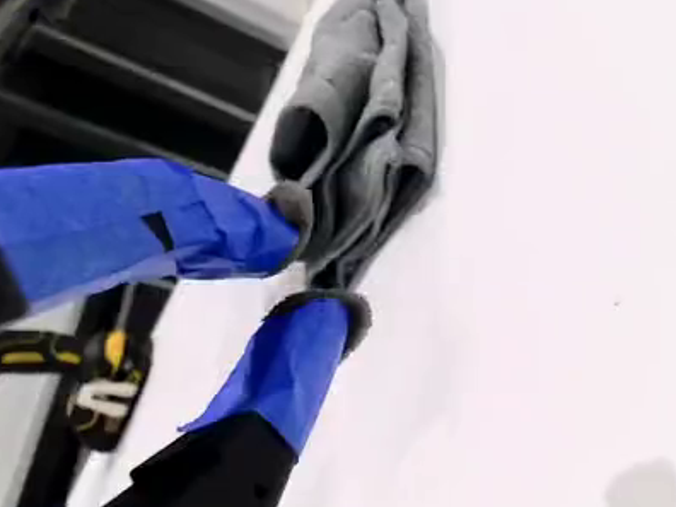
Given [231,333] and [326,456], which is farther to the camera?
[231,333]

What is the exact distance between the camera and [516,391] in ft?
0.700

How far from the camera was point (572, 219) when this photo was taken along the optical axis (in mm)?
216

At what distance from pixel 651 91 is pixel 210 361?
1.479 feet

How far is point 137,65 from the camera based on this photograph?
2495 millimetres

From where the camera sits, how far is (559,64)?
0.836 feet

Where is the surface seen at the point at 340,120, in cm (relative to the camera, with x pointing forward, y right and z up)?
(34.8, 0.1, 6.0)

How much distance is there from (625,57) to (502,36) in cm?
9.4

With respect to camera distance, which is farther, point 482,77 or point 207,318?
point 207,318

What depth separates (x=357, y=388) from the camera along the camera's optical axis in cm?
30.7

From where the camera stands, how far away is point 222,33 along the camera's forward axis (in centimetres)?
264.1

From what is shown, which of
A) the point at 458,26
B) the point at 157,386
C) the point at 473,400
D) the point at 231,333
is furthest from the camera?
the point at 157,386

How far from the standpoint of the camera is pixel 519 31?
0.293 meters

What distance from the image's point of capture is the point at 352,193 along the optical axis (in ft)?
1.136

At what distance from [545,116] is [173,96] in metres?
2.447

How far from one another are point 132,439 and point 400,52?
1.908 feet

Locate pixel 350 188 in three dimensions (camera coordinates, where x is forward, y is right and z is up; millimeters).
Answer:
(347, 6, 29)
